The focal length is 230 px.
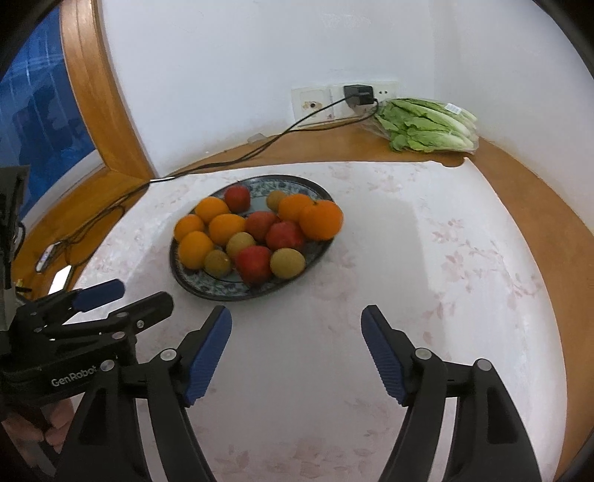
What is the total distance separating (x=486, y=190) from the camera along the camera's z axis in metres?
0.217

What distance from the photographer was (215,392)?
5.19 inches

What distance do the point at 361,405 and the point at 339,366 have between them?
0.032 metres

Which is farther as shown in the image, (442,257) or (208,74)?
(208,74)

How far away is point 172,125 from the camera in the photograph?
0.364m

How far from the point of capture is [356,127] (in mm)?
417

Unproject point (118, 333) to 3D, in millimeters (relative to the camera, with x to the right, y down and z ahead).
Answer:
(-89, 42, 81)

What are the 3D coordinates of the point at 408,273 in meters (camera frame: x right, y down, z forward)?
(0.092, 0.020, 0.173)

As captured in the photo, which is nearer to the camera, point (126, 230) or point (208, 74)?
point (126, 230)

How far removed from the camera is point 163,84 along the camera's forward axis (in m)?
0.296

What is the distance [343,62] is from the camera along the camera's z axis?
0.366 metres

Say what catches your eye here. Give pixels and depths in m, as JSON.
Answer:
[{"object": "cloth-covered bench", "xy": [427, 260], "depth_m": 0.177}]

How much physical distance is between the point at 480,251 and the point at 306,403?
19.8 cm

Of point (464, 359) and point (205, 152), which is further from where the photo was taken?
point (205, 152)

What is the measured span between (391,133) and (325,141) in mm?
122

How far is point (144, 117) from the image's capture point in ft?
1.062

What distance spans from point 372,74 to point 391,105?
153mm

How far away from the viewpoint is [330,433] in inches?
4.14
